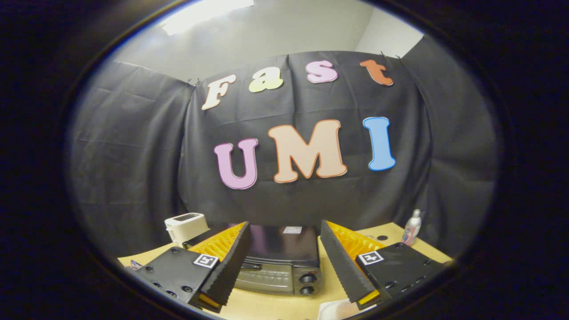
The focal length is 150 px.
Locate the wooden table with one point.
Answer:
[262,306]

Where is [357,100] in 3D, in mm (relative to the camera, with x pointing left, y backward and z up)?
(-368, -628, 397)

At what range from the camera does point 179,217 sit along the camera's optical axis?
0.549 m

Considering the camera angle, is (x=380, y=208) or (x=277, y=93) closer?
(x=380, y=208)

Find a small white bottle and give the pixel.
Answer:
(412, 227)

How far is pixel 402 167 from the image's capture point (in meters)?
0.578

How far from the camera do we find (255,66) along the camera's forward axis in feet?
2.503

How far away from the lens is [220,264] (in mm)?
62

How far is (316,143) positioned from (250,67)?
2.590ft

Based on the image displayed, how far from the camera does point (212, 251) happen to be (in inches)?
3.06

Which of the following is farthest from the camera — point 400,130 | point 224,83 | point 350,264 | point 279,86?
point 224,83

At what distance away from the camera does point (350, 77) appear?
2.071 feet

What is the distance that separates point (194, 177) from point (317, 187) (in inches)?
30.27

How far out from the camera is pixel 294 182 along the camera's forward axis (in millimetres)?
687

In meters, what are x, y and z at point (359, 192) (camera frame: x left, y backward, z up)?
(-0.345, -0.631, -0.145)

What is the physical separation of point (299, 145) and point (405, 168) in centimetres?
57.9

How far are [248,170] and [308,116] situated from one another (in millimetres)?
437

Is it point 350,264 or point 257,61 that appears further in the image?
point 257,61

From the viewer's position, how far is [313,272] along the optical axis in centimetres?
18.6

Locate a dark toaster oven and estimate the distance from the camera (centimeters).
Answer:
[282,260], 23.1 centimeters

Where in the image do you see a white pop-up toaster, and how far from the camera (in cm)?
(186, 226), 46.9 cm
